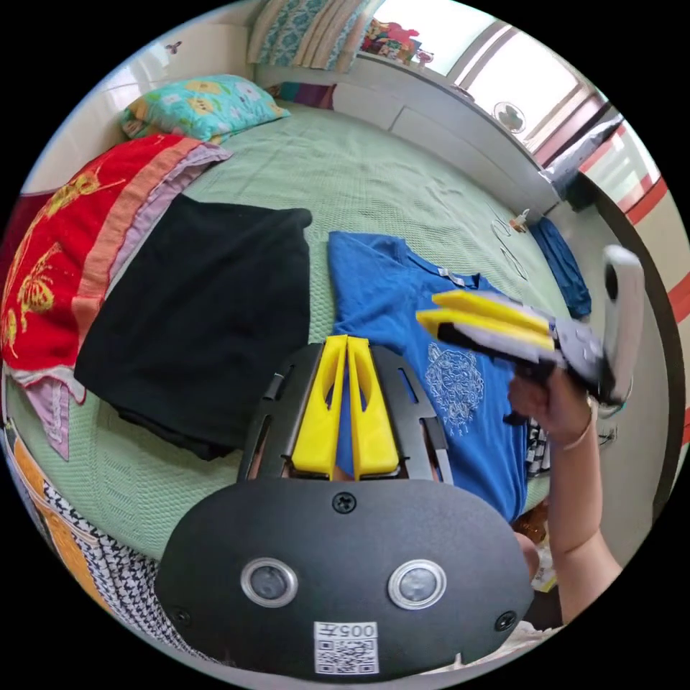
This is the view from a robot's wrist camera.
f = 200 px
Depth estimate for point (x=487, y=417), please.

13.7 in

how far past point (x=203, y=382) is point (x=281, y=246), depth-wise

3.5 in

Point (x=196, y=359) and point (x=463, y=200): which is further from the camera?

Point (x=463, y=200)

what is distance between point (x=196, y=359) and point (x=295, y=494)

9.1 in

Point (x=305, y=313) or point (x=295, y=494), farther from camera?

Point (x=305, y=313)

